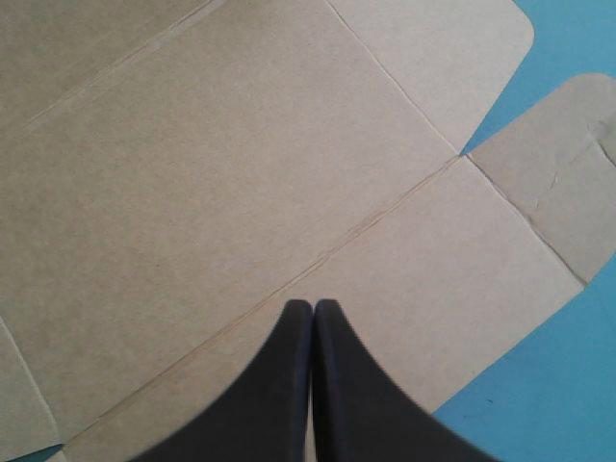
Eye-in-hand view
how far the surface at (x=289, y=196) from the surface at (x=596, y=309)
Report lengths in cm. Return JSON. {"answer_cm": 21.9}
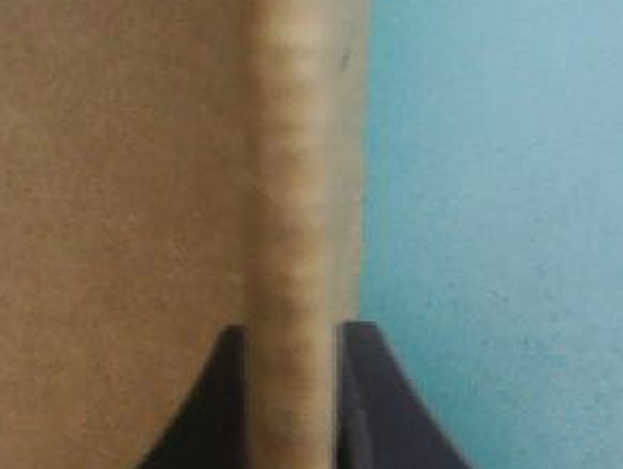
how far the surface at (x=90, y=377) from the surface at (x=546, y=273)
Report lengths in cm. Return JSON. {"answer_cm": 24.7}
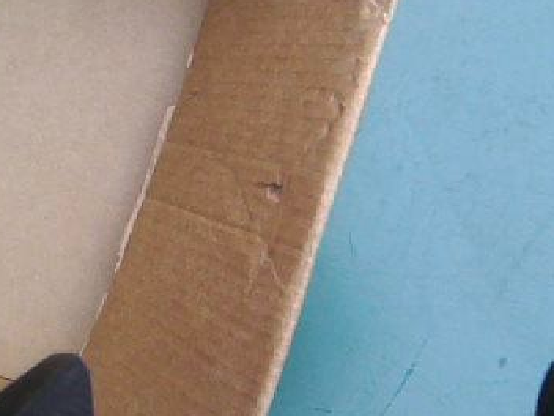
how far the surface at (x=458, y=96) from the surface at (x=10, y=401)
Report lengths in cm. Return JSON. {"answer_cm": 24.8}
